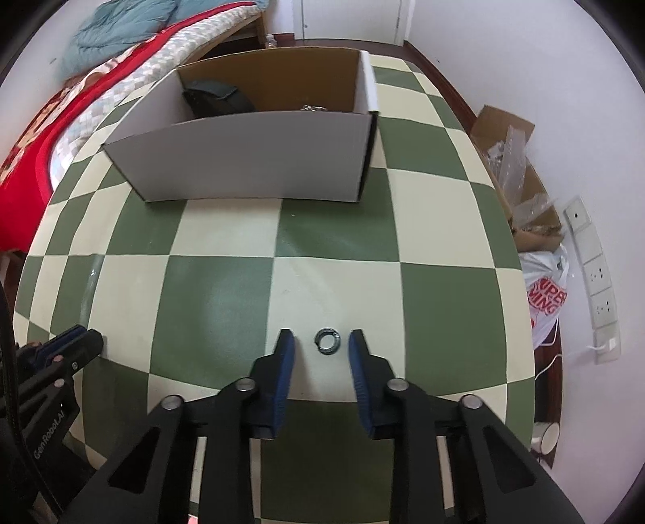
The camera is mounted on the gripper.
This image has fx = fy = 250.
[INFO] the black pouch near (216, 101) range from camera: 16 centimeters
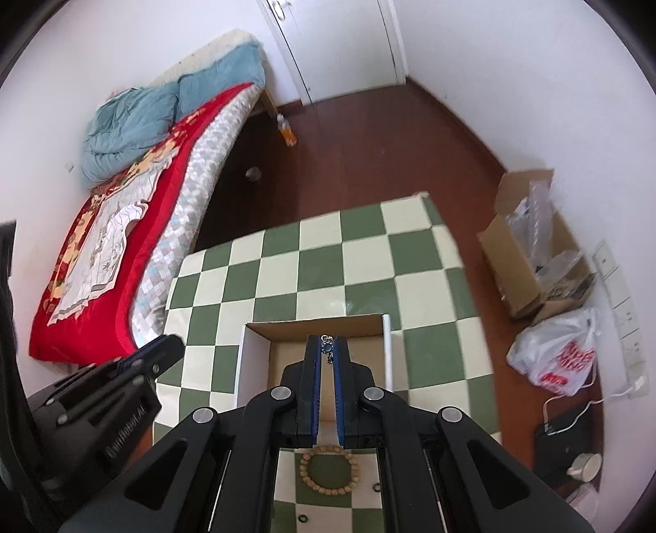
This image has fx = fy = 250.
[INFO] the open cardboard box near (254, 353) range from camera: 32 centimeters
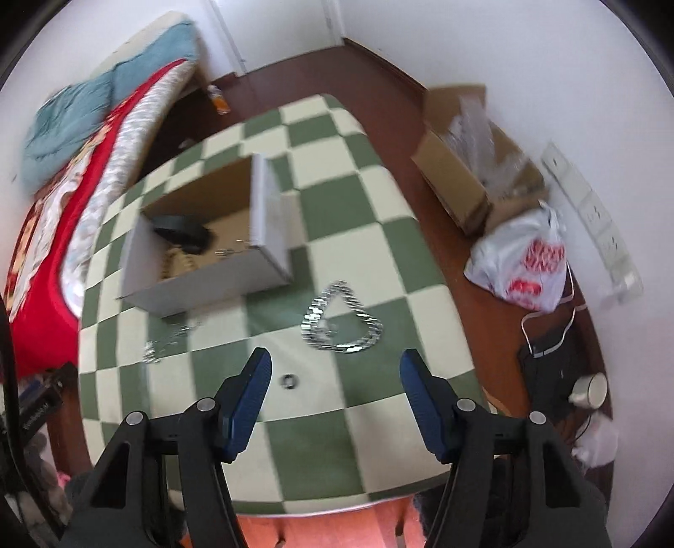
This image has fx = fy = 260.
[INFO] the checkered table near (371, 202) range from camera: 27 centimeters
